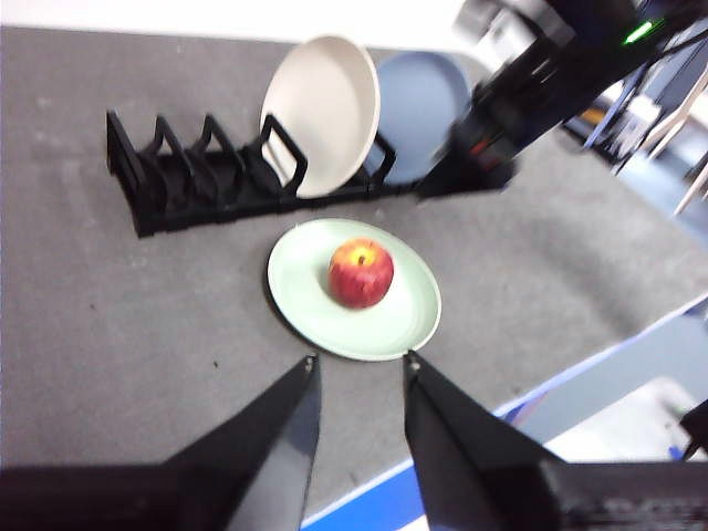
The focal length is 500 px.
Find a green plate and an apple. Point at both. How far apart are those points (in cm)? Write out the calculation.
Green plate: at (379, 332), depth: about 54.1 cm
Apple: at (360, 276), depth: about 51.0 cm
Offset across the image: about 6.5 cm
Depth offset = 54.1 - 51.0 = 3.1 cm
Total distance = sqrt(offset across the image^2 + depth offset^2) = sqrt(6.5^2 + 3.1^2) = 7.2 cm
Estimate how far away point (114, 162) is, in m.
0.57
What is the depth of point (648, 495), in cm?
5.3
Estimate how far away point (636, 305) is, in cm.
73.1
